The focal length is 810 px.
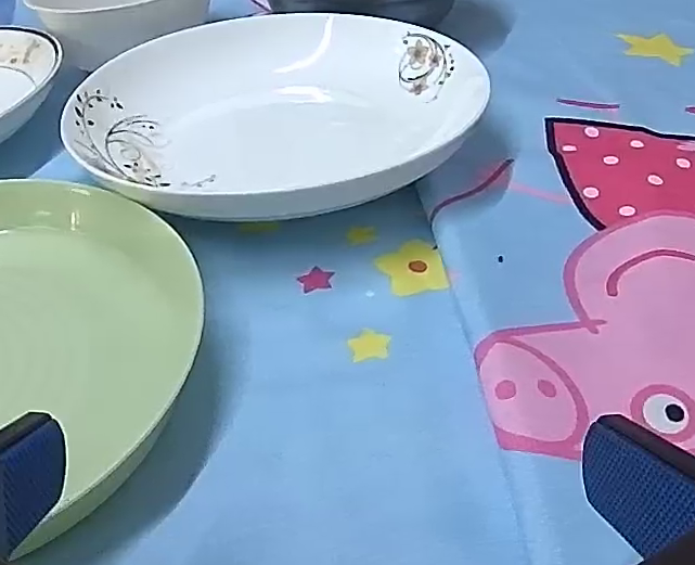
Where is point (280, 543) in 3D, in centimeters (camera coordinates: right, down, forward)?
(-1.6, 6.3, 18.6)

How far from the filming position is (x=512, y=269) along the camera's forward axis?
261mm

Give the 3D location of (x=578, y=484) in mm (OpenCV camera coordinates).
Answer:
(57, 50, 191)

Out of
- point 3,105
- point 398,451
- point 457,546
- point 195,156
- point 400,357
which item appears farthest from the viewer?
point 3,105

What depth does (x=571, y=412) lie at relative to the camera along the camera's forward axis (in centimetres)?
21.0

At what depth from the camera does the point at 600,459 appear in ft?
0.403

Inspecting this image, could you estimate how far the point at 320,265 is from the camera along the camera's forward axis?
0.273 m

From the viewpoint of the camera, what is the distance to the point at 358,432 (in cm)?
21.4

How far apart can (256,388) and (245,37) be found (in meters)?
0.217

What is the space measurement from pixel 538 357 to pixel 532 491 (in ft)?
0.158

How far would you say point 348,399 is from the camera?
0.224 metres

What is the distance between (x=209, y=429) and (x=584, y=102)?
0.242 m

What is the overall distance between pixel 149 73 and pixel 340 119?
9.3 centimetres

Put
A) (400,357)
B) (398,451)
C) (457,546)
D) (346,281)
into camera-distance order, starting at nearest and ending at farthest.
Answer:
(457,546) → (398,451) → (400,357) → (346,281)

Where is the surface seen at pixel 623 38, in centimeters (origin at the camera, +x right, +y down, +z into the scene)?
(15.9, -13.8, 43.0)

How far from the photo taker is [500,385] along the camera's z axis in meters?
0.216

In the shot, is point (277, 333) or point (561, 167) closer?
point (277, 333)

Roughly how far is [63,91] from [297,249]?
7.92 inches

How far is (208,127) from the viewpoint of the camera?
0.351 metres

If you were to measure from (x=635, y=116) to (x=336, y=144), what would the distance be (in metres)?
0.139

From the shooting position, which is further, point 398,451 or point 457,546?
point 398,451

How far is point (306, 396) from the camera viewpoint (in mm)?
226
